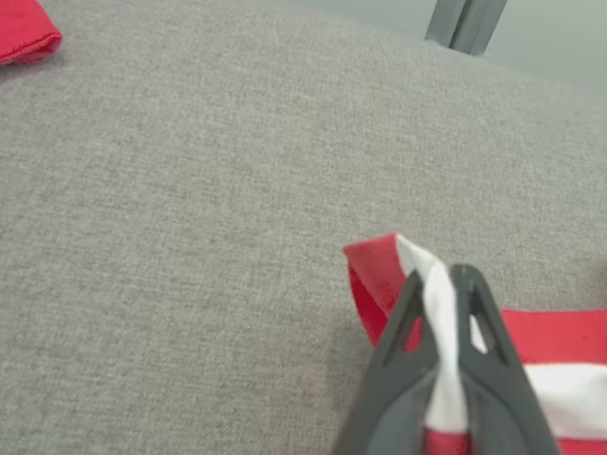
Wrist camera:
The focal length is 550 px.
<question>Seen from the camera, which is farther off, the spot at (452, 87) or the spot at (170, 372)? Tell me briefly.</question>
<answer>the spot at (452, 87)</answer>
<question>Looking at this photo, is the spot at (345, 134) farther from the camera than the spot at (139, 178)?</question>
<answer>Yep</answer>
<question>Which is at less depth: the spot at (242, 299) or the spot at (384, 149)? Tell me briefly.</question>
<answer>The spot at (242, 299), it seems.</answer>
<question>How far back from the lens is the spot at (604, 243)? Tell me briefly.</question>
<answer>Roughly 23.0 centimeters from the viewpoint.</answer>
<question>Straight-line distance, the spot at (604, 243) to the spot at (452, 87)? Tell me briefly.</question>
<answer>It's about 12.8 centimeters.</answer>
